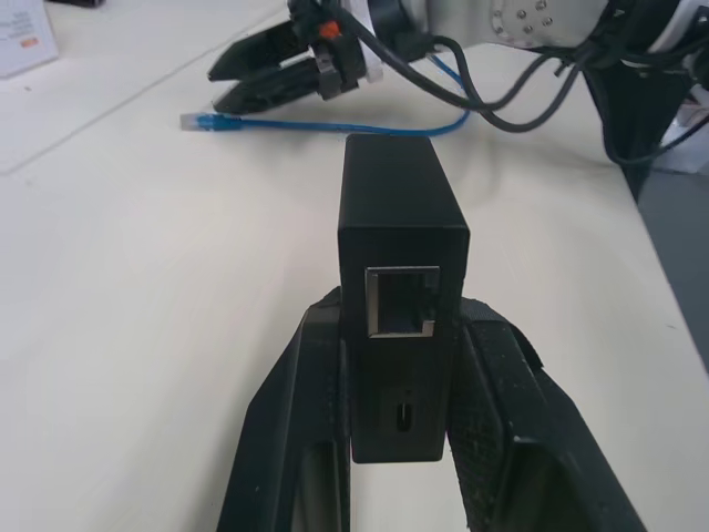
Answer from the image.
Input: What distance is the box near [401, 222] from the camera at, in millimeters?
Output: 67 millimeters
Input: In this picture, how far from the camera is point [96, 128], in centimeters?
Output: 31.3 centimeters
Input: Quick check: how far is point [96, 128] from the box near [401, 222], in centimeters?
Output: 32.6 centimeters
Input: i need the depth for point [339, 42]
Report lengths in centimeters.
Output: 27.1 centimeters
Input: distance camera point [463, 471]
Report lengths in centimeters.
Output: 7.4 centimeters
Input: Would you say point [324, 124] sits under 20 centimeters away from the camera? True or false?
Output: false
